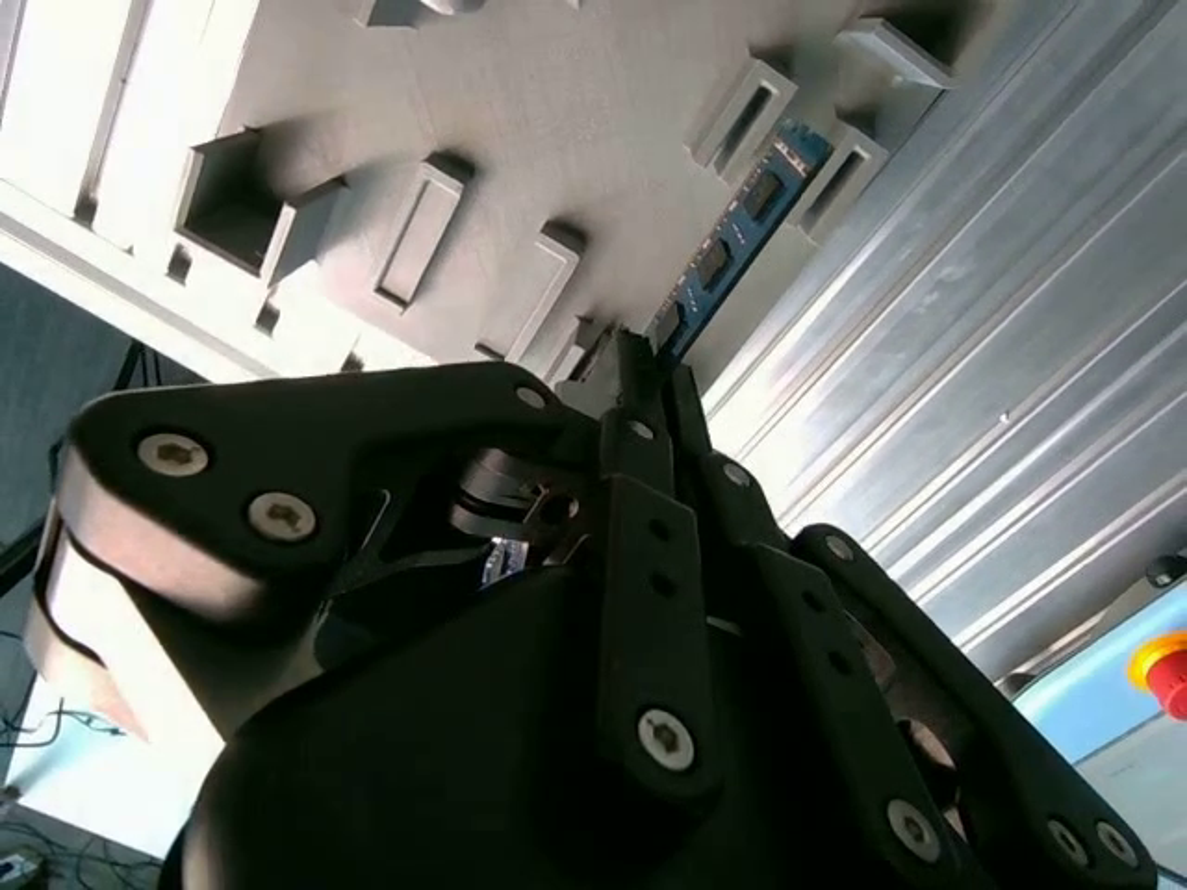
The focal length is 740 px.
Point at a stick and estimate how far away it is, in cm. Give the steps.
Location: (731, 240)
Endpoints: (669, 351), (812, 130)
Size in the image = sqrt((812 - 669)^2 + (351 - 130)^2) = 263 px
True size ≈ 5.2 cm
Distance from the camera = focal length * true size / size in the image = 740 * 5.2 / 263 = 14.6 cm
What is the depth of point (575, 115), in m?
0.251
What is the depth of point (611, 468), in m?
0.110
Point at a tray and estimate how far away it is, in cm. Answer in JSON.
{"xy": [557, 114], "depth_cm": 25.1}
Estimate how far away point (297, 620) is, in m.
0.075
